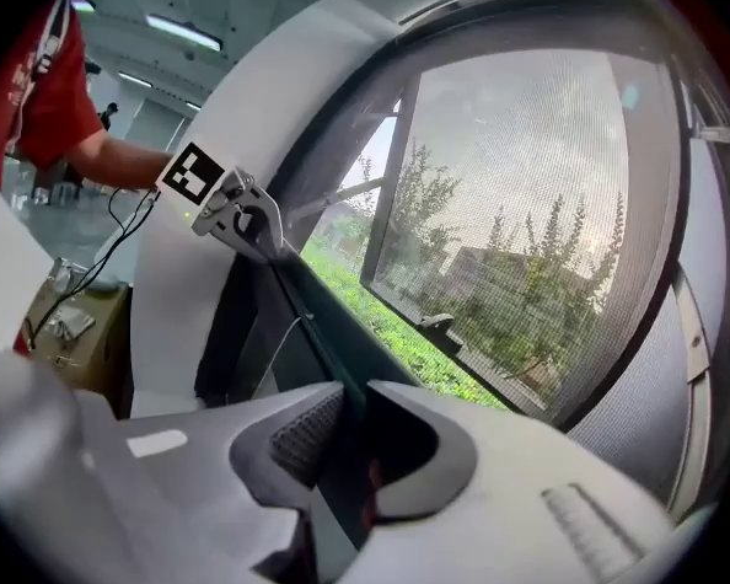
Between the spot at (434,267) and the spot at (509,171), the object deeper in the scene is the spot at (434,267).
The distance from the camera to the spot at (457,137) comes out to 14.3 in.
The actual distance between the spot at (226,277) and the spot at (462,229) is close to 23.9 in.
